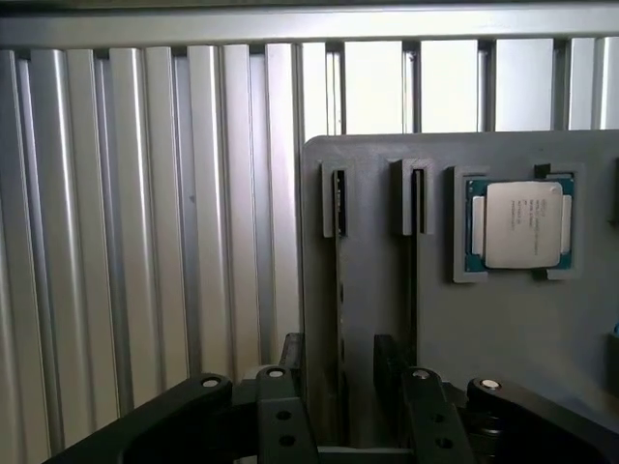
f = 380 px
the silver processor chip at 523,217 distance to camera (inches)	7
